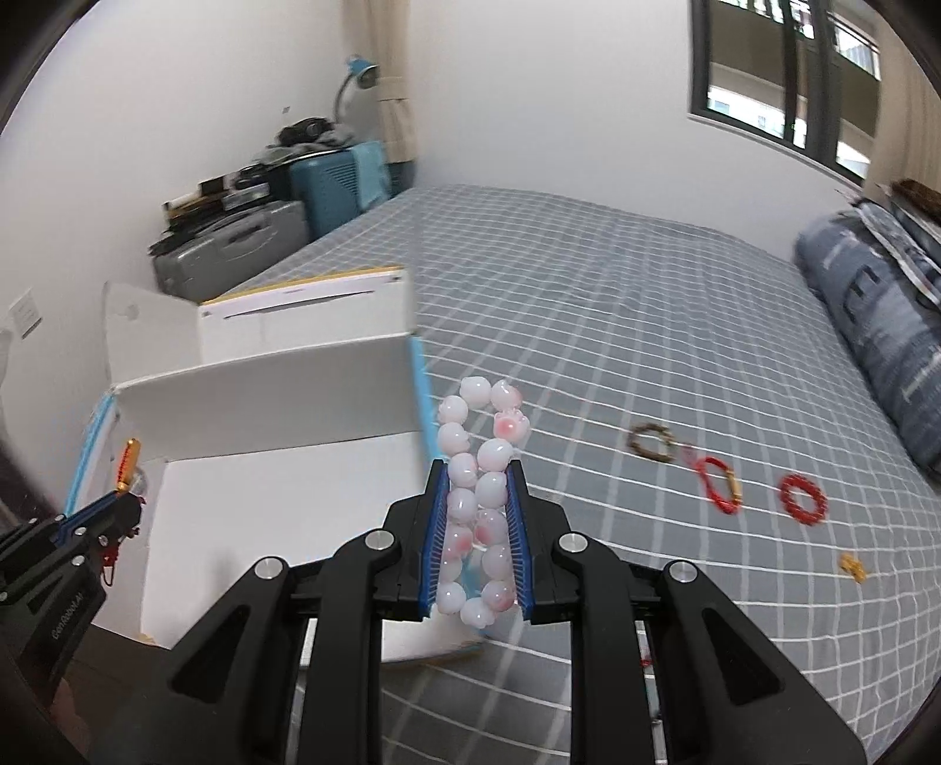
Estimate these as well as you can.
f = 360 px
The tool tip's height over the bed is 6.7 inches.
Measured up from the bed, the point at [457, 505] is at 7.0 inches.
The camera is 11.0 inches above the bed.
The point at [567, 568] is 8.1 inches above the bed.
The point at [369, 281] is 3.1 inches above the bed.
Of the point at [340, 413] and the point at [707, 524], the point at [707, 524] is lower.
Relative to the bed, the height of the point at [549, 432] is 0.0 inches.
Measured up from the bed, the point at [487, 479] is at 7.1 inches.
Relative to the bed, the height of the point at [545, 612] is 8.1 inches.
